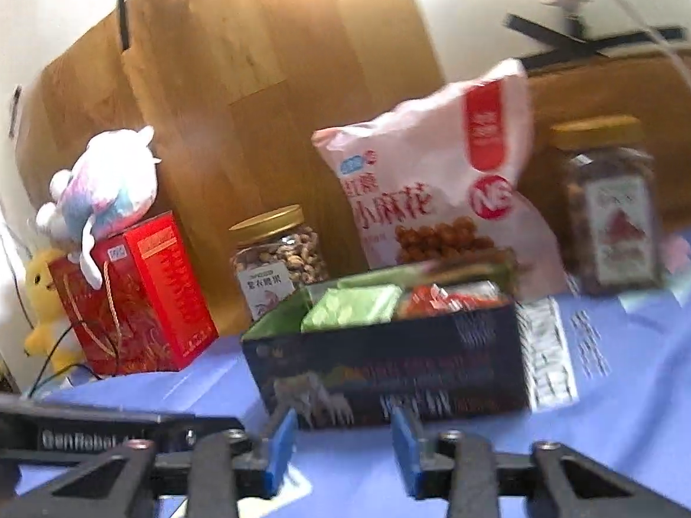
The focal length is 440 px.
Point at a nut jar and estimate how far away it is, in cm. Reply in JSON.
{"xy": [276, 258], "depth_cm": 47.7}
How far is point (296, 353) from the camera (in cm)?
30.3
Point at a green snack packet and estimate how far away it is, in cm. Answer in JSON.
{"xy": [358, 307], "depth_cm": 35.7}
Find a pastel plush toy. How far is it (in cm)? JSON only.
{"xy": [108, 189], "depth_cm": 46.6}
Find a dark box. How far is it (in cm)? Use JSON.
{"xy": [446, 365], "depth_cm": 26.4}
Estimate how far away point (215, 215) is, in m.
0.579
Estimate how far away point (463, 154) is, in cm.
38.9
